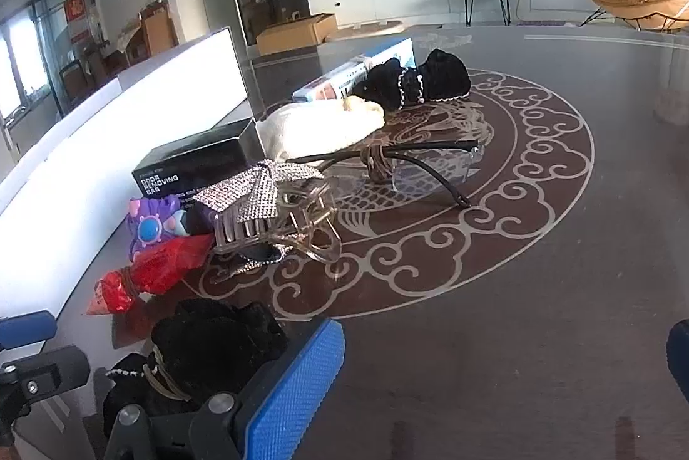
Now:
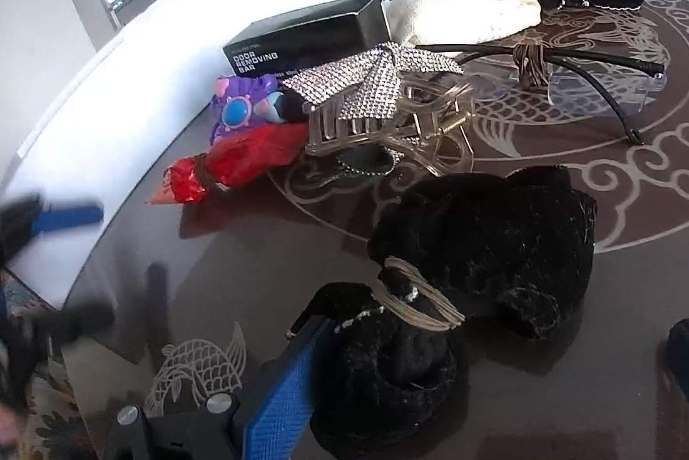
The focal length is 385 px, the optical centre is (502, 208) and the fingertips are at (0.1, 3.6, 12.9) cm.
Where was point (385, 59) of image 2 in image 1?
[264, 173]
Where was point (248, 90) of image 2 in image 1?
[157, 209]
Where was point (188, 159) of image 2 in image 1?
[114, 272]
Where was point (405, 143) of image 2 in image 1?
[288, 238]
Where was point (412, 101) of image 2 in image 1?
[288, 203]
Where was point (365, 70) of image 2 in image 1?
[251, 183]
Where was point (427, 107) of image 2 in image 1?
[299, 206]
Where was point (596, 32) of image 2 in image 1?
[432, 124]
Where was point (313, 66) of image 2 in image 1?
[211, 183]
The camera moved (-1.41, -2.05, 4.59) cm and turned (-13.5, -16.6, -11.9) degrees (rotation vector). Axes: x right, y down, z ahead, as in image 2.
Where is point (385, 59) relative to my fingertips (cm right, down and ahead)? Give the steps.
Same point in image 1: (264, 173)
Lens distortion: too large to triangulate
Estimated depth ≈ 14.4 cm
Right of the camera ≈ -4.8 cm
Down from the camera ≈ -6.1 cm
From the fingertips = (right, down, depth) - fingertips = (-4.8, -6.1, 14.4) - (0.1, 3.6, 12.9) = (-4.9, -9.7, 1.5) cm
Between the fingers? no
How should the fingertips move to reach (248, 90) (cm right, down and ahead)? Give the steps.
Same point in image 1: (157, 209)
Lens distortion: too large to triangulate
Estimated depth ≈ 18.6 cm
Right of the camera ≈ -15.2 cm
Down from the camera ≈ -7.1 cm
From the fingertips = (right, down, depth) - fingertips = (-15.2, -7.1, 18.6) - (0.1, 3.6, 12.9) = (-15.3, -10.7, 5.7) cm
Between the fingers? no
